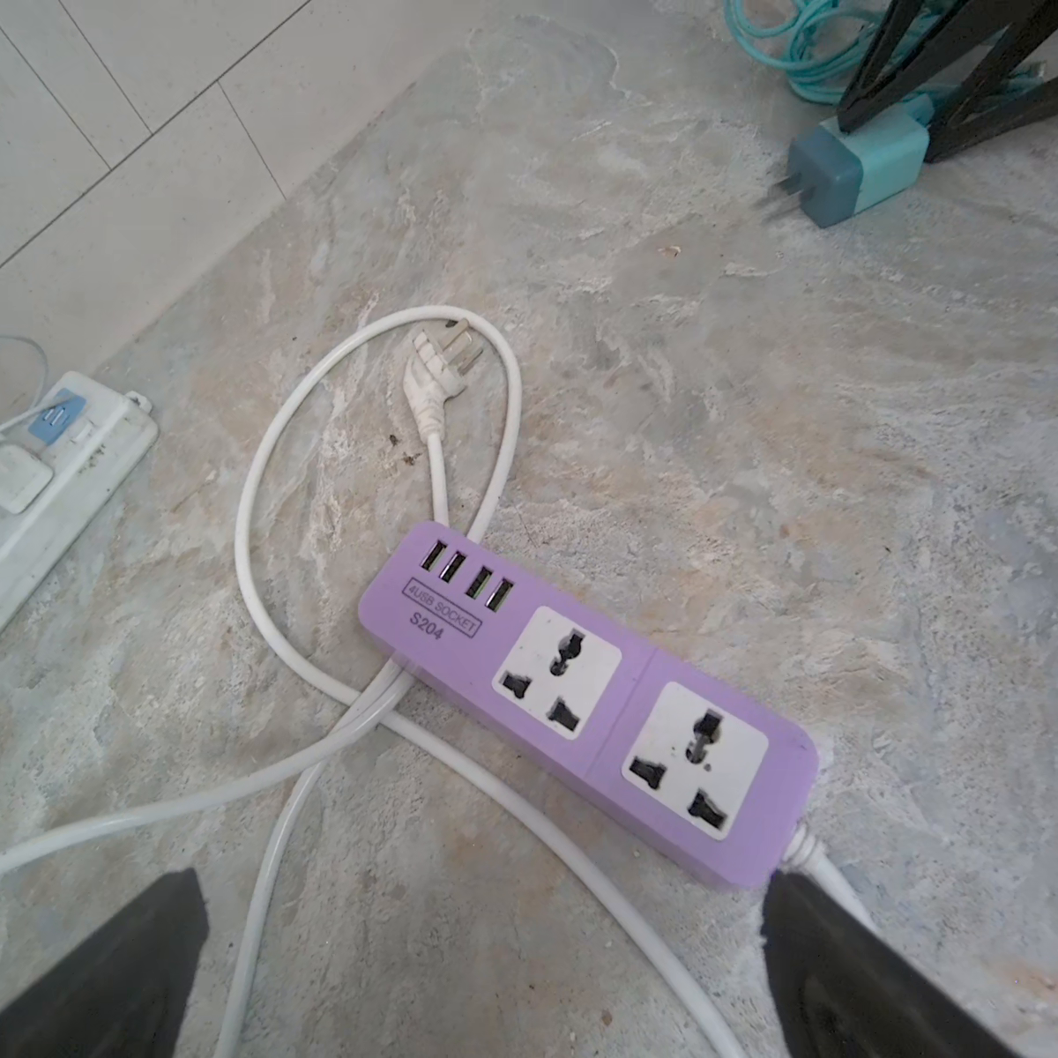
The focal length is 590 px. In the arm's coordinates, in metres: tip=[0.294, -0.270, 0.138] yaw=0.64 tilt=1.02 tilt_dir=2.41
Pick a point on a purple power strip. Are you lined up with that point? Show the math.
Purple power strip: at (585, 696)
Where the gripper would land if lowered straight down: (590, 918)
Offset right in the image: about 0.009 m
Offset up in the image: about 0.059 m
Image right, in the arm's axes = (cos(yaw), sin(yaw)) = (cos(0.64), sin(0.64)) = (0.802, 0.597)
Image up, in the arm's axes = (-sin(yaw), cos(yaw)) = (-0.597, 0.802)
Move = offset right * image right + offset up * image up = 0.009 * (0.802, 0.597) + 0.059 * (-0.597, 0.802) = (-0.028, 0.053) m
Goal = tip + move = (0.294, -0.270) + (-0.028, 0.053) = (0.266, -0.217) m
Distance to move = sqrt((-0.028)^2 + 0.053^2) = 0.060 m
Lined up (within 0.02 m)? 0.060 >= 0.02, so no
